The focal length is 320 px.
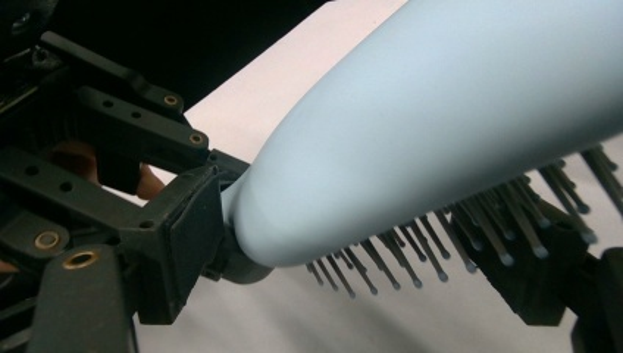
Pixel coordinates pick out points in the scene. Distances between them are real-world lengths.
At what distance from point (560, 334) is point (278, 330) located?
117mm

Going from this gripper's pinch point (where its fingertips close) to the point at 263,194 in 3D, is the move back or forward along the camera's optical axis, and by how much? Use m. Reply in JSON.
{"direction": "back", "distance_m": 0.030}

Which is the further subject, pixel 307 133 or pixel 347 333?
pixel 347 333

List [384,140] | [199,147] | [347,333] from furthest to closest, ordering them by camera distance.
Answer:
[347,333], [199,147], [384,140]

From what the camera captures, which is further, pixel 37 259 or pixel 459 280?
pixel 459 280

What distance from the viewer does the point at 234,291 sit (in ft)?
0.616

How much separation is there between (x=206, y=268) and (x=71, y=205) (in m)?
0.045

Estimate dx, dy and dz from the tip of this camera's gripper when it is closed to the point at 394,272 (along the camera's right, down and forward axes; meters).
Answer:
(0.032, 0.041, 0.044)

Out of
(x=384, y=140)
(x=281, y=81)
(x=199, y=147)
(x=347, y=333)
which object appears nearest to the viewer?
(x=384, y=140)

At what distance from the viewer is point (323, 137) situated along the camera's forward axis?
7.0 cm

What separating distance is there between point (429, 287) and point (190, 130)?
12.5 cm

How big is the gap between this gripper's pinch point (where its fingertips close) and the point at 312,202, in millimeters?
40

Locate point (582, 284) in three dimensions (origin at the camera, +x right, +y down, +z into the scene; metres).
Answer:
(0.056, 0.022, 0.065)

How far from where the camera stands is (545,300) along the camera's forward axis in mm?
70

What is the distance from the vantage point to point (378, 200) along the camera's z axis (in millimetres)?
66

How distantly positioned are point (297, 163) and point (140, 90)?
89 millimetres

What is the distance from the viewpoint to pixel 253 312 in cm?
17.2

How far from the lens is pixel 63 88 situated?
11.3 centimetres

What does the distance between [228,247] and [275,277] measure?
0.088m

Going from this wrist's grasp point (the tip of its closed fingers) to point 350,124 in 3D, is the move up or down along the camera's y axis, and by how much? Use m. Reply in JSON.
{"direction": "up", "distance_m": 0.017}

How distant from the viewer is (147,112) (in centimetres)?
12.3

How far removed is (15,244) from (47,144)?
0.050m

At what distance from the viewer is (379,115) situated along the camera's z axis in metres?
0.061

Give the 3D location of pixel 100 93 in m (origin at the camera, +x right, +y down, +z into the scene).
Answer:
(-0.079, -0.031, 0.119)

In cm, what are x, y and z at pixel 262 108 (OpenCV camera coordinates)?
(-5.3, -7.4, 34.7)

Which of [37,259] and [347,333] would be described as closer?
[37,259]

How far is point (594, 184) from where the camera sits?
0.481 ft
